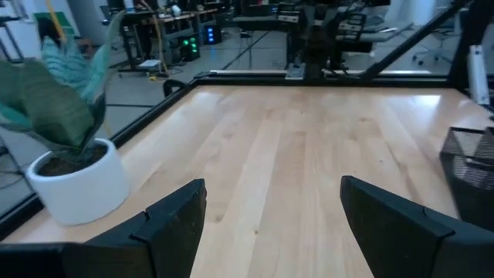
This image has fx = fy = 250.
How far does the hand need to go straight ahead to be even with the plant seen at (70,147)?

17.0 cm forward.

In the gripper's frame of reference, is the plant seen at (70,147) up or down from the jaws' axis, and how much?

The gripper should go 4.9 cm down.

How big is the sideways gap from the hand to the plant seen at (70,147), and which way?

It comes to 21.8 cm left.

